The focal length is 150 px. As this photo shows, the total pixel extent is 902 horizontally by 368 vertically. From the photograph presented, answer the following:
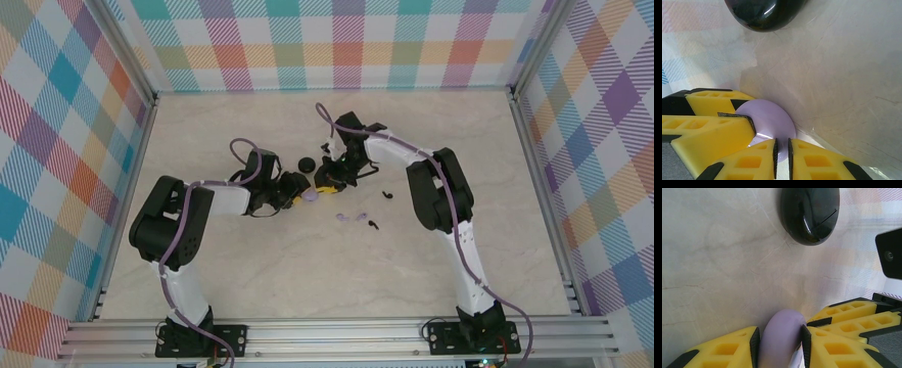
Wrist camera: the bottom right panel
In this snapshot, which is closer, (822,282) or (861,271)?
(822,282)

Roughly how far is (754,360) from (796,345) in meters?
0.026

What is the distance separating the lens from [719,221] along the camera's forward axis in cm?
6.4

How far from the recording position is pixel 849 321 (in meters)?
0.104

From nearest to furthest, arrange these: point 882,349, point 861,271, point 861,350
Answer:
1. point 861,350
2. point 882,349
3. point 861,271

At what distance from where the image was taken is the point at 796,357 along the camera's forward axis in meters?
0.089

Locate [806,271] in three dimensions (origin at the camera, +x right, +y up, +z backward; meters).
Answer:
(0.023, 0.006, -0.125)

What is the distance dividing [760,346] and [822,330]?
35 mm

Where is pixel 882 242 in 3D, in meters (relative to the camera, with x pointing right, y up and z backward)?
(0.089, 0.031, -0.126)

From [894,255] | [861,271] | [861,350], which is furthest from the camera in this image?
[861,271]

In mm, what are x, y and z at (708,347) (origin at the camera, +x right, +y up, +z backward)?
(-31, -30, -64)

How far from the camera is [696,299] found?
6.4cm

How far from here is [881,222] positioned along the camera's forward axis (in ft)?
0.974

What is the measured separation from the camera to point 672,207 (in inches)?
2.01

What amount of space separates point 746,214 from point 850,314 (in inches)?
4.21

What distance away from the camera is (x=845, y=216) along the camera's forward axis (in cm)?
16.0

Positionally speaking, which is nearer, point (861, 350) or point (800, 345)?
point (861, 350)

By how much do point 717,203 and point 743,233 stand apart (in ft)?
0.056

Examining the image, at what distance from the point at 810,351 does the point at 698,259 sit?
66 millimetres

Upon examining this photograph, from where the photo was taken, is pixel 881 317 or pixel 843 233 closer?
pixel 881 317

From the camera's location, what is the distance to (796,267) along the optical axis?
0.373 feet

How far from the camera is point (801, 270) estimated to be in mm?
119

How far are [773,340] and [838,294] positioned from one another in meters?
0.145
